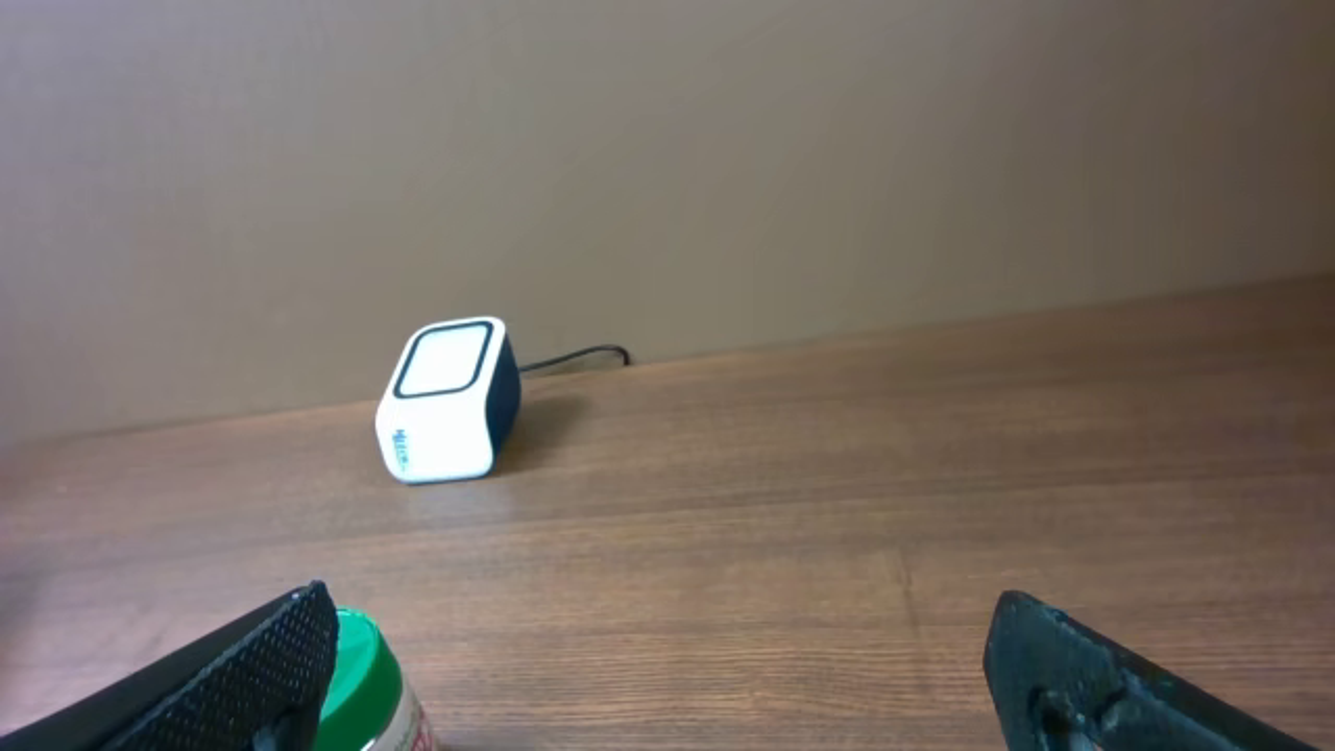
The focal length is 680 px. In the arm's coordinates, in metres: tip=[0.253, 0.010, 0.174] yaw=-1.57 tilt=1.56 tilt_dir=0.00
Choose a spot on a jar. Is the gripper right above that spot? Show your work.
Jar: at (372, 720)
Where the gripper would land: below the image
Gap right in the image ≈ -0.121 m
Gap up in the image ≈ 0.086 m
Image right, in the arm's axes = (cos(yaw), sin(yaw)) = (cos(-1.57), sin(-1.57)) = (0.001, -1.000)
Image up, in the arm's axes = (-sin(yaw), cos(yaw)) = (1.000, 0.001)
Move = gap right · image right + gap up · image up = -0.121 · (0.001, -1.000) + 0.086 · (1.000, 0.001) = (0.086, 0.121) m
Goal = tip + move = (0.253, 0.010) + (0.086, 0.121) = (0.339, 0.131) m
Length of the move = √(0.086² + 0.121²) = 0.148 m
Lined up (within 0.02 m)? 0.148 ≥ 0.02, so no
